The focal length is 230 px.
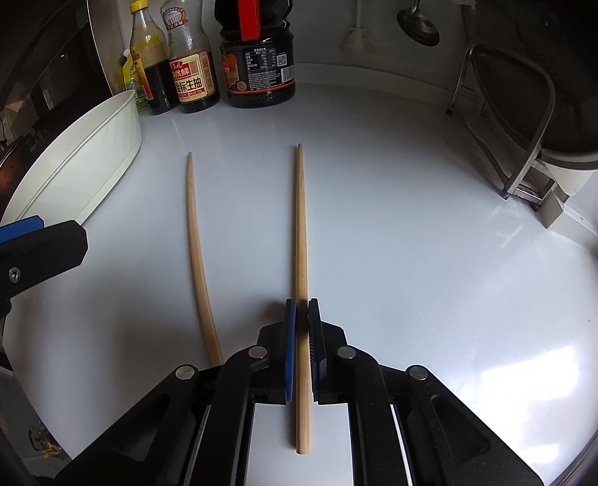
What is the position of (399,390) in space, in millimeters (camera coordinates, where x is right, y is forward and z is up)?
(34, 64, -47)

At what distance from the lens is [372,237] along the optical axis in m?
0.15

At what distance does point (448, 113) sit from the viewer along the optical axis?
280 millimetres

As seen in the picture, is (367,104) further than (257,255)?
Yes

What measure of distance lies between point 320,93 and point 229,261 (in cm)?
30.5

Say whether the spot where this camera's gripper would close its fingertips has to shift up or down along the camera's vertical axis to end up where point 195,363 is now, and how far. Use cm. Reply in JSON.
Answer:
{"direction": "down", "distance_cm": 2.7}

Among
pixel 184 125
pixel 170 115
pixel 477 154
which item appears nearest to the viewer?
pixel 477 154

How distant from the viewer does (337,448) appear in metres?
0.09

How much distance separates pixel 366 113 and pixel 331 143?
101 millimetres

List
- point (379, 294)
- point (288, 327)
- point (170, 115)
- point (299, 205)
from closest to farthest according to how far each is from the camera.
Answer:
1. point (288, 327)
2. point (379, 294)
3. point (299, 205)
4. point (170, 115)

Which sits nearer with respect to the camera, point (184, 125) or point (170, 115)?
point (184, 125)

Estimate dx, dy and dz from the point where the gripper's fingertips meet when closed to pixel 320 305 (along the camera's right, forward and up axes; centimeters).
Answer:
(1.1, 0.2, 0.7)

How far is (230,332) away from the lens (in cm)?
12.3

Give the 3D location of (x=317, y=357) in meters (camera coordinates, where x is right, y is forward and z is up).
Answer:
(0.006, 0.077, -0.037)

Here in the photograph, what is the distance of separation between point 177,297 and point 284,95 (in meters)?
0.29

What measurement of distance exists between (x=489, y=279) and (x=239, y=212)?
8.00 inches

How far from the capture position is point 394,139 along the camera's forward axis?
22.2 cm

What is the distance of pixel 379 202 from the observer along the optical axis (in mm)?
171

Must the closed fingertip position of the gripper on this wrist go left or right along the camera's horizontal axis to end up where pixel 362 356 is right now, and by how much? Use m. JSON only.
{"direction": "right", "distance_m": 0.021}

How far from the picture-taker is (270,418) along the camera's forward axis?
0.322 feet

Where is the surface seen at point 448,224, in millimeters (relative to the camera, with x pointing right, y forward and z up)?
(123, 160, 25)

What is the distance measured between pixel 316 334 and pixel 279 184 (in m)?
0.13

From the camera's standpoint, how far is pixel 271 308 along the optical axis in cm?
13.1

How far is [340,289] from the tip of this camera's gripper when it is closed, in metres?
0.03

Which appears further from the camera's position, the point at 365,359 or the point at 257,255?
the point at 257,255

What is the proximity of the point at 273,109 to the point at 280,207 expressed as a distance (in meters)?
0.18

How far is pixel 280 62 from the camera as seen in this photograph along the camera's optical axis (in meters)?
0.22
